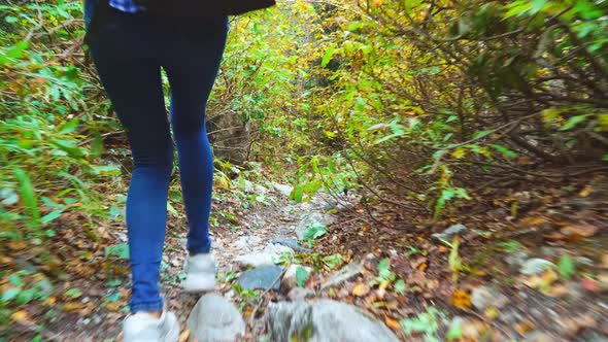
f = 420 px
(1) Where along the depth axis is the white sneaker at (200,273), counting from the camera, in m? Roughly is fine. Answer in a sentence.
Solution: That's 1.3 meters.
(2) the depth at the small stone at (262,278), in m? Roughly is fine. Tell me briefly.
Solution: 1.6 meters or so.
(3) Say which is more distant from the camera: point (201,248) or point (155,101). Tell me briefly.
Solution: Probably point (201,248).
